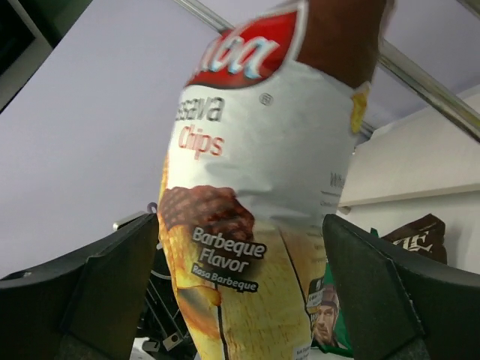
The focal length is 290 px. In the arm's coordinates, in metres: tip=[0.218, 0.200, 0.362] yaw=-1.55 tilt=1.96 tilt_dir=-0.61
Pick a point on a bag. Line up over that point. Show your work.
Bag: at (254, 226)
Spot straight below the gripper: (239, 221)
Error right in the image ≈ 0.005 m
Error up in the image ≈ -0.010 m
Image right, in the arm's axes = (cos(yaw), sin(yaw)) = (cos(-1.55), sin(-1.55)) = (0.021, -1.000)
Image up, in the arm's axes = (-sin(yaw), cos(yaw)) = (1.000, 0.021)
Move = error right * image right + error up * image up = 0.005 * (0.021, -1.000) + (-0.010) * (1.000, 0.021) = (-0.010, -0.005) m
New position = tip + move = (0.218, 0.200) + (-0.010, -0.005) = (0.208, 0.195) m
Distance to move = sqrt((-0.010)^2 + (-0.005)^2) = 0.011 m
Lined up to begin with (within 0.02 m)? 0.011 < 0.02, so yes
